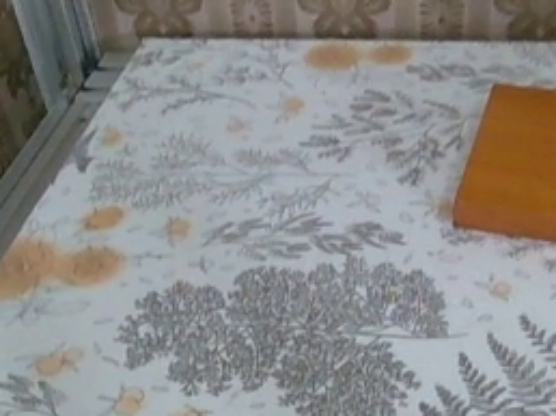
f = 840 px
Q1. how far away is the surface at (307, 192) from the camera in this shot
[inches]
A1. 18.8 in

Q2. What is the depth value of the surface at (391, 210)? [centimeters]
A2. 45.8 cm

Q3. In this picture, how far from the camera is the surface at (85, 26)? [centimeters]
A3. 66.2 cm

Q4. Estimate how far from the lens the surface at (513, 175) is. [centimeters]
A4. 44.2 cm

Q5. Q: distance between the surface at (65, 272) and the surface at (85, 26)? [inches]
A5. 11.0 in

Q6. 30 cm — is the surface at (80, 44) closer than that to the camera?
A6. no

